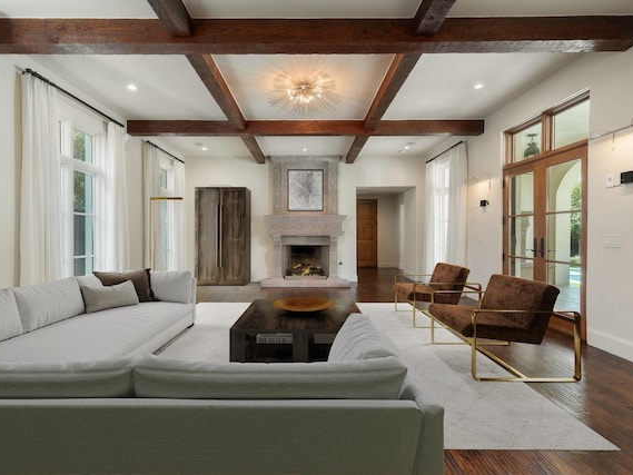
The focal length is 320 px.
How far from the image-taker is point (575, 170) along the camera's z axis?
375 cm

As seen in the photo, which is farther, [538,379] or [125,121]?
[125,121]

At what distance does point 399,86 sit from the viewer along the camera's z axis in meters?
3.70

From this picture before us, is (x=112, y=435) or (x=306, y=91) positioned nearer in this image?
(x=112, y=435)

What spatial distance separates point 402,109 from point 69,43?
4062 millimetres

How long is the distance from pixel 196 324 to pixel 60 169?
2.47 metres

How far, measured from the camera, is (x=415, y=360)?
2951 millimetres

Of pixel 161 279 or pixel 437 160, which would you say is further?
pixel 437 160

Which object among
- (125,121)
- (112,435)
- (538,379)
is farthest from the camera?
(125,121)

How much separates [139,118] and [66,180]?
5.57ft

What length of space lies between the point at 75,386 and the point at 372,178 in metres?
7.35

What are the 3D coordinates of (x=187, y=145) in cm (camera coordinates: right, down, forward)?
(-272, -194, 669)

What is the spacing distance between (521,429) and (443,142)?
5793mm

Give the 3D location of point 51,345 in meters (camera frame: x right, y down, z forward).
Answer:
(-1.75, 0.71, 2.08)

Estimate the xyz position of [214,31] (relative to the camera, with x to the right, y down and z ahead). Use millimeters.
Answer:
(-890, -1786, 2764)

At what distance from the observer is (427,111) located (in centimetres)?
502

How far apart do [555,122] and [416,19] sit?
8.51 ft

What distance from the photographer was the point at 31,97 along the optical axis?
10.6ft

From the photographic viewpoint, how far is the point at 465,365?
9.37ft

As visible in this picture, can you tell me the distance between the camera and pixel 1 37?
8.89ft

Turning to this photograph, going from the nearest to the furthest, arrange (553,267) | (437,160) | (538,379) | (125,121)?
(538,379) < (553,267) < (125,121) < (437,160)

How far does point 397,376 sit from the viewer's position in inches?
41.9

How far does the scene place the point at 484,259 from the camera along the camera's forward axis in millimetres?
5406
